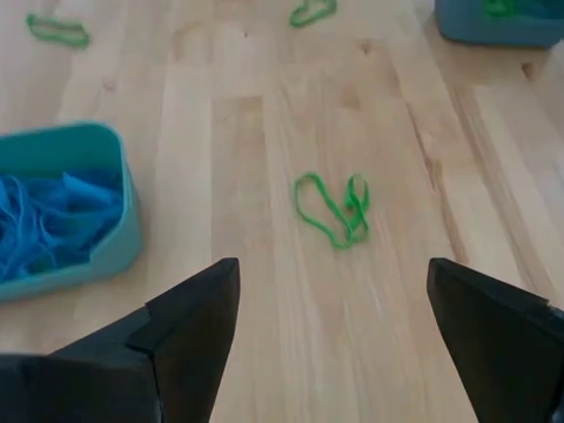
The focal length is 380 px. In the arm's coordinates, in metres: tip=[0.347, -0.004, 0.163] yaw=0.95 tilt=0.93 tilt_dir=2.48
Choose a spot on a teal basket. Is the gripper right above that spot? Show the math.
Teal basket: at (38, 153)
Where the gripper would land: (305, 382)
Offset right in the picture: about -0.194 m
Offset up in the picture: about 0.142 m
Picture right, in the arm's axes = (cos(yaw), sin(yaw)) = (cos(0.95), sin(0.95)) = (0.582, 0.813)
Picture up, in the arm's axes = (-sin(yaw), cos(yaw)) = (-0.813, 0.582)
Move = offset right * picture right + offset up * picture up = -0.194 * (0.582, 0.813) + 0.142 * (-0.813, 0.582) = (-0.228, -0.075) m
New position = tip + move = (0.347, -0.004) + (-0.228, -0.075) = (0.119, -0.079) m
Distance to move = sqrt((-0.228)^2 + (-0.075)^2) = 0.240 m
Lined up (within 0.02 m)? 0.240 >= 0.02, so no
